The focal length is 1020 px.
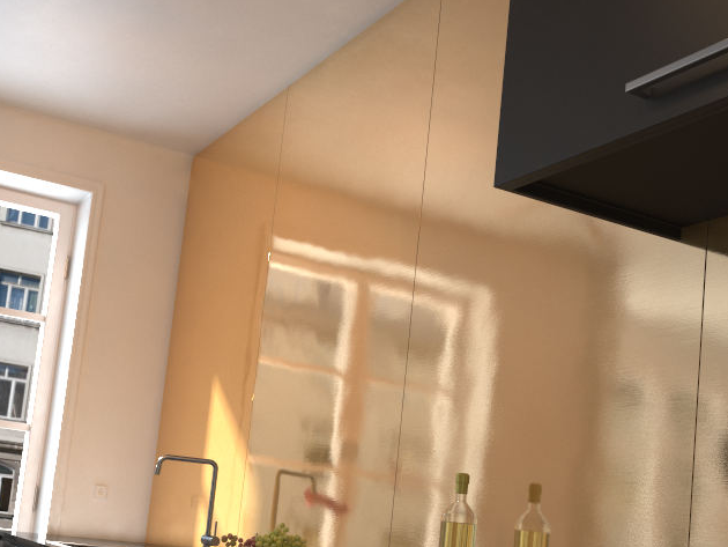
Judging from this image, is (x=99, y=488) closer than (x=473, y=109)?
No

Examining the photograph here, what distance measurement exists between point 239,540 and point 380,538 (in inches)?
20.6

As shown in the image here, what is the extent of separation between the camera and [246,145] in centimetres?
449

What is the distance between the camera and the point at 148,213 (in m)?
4.94

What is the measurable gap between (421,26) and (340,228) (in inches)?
27.5

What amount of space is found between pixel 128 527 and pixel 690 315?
3238 millimetres

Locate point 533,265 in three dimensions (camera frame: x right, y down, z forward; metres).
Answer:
(0.42, -0.02, 2.60)

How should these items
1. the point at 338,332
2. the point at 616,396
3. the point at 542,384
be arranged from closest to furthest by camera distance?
the point at 616,396 → the point at 542,384 → the point at 338,332

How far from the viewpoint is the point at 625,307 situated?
90.3 inches

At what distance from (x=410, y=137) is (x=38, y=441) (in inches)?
99.2

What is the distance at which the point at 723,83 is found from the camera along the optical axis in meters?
1.55

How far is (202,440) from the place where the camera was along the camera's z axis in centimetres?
427

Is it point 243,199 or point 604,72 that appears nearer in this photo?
point 604,72

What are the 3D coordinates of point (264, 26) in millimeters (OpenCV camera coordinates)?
(-359, -871, 3738)

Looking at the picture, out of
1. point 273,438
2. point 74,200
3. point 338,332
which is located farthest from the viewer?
point 74,200

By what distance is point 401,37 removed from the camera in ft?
11.4

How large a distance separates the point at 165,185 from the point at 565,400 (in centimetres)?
307

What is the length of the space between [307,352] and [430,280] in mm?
745

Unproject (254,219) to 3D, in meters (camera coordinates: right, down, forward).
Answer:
(-0.45, -0.22, 4.25)

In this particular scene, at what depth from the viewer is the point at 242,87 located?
14.0 feet

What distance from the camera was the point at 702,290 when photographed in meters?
2.12

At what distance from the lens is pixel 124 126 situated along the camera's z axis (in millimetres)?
4786

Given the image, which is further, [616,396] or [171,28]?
[171,28]
